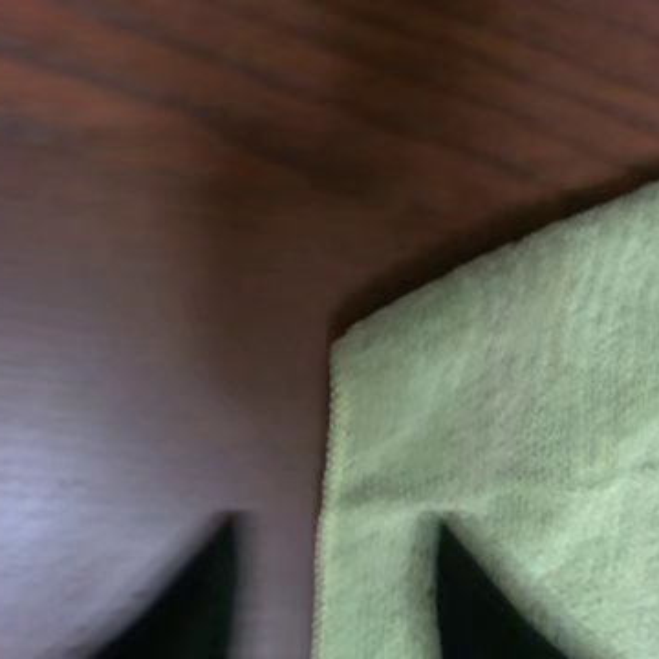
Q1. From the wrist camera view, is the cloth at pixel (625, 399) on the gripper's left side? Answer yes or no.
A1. no

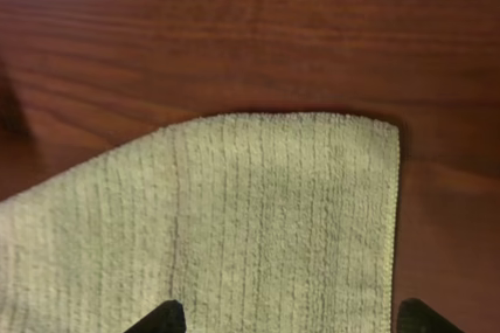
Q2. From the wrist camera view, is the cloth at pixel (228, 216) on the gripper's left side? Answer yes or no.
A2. yes

